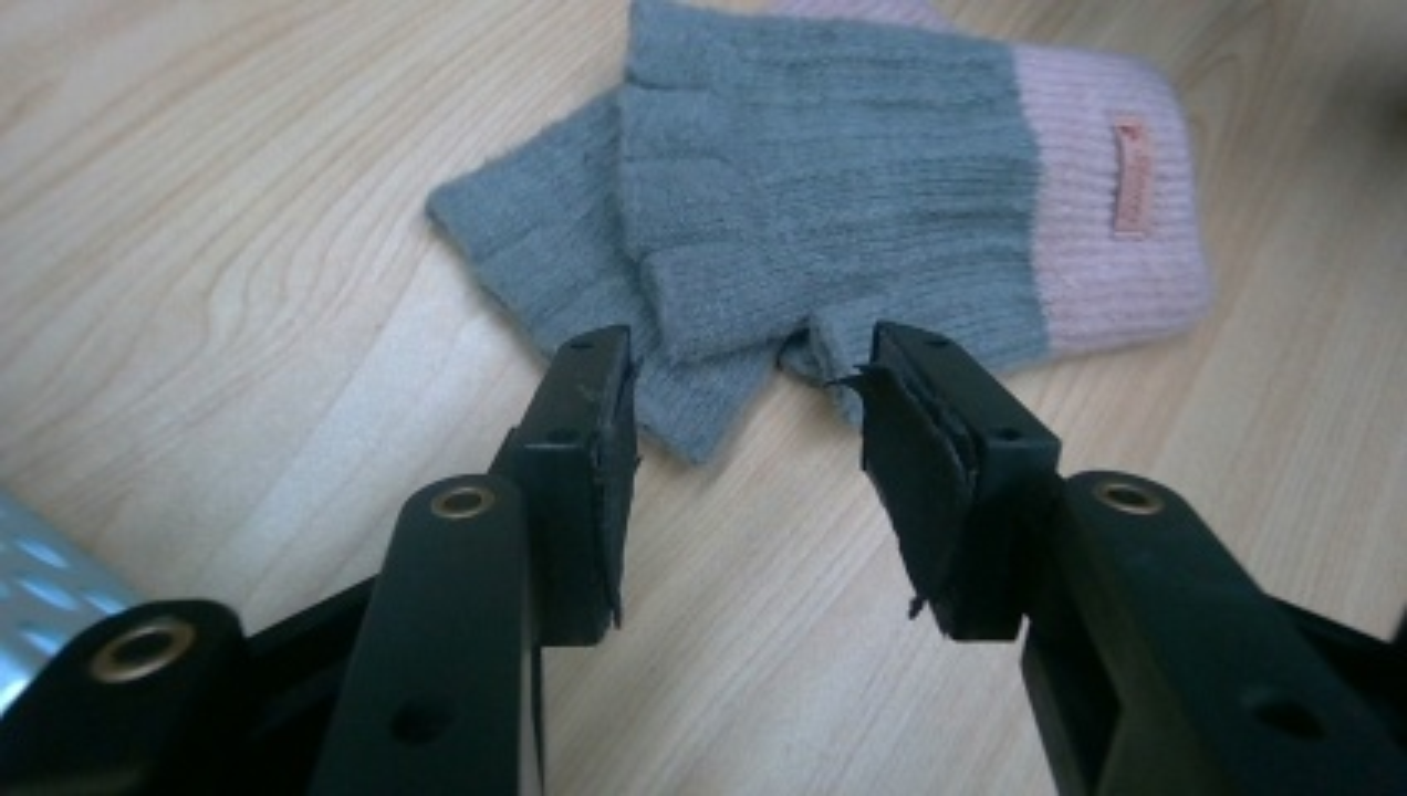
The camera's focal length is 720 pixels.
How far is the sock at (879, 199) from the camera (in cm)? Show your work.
Actual span ≈ 15.4 cm
Edges: (621, 177), (1197, 227)
Span in the image = √((1197 - 621)² + (227 - 177)²) = 578 px
Depth = focal length · actual span / span in the image = 720 · 15.4 / 578 = 19.2 cm
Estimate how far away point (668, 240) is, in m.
0.176
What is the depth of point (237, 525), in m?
0.146
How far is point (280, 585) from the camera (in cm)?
14.3
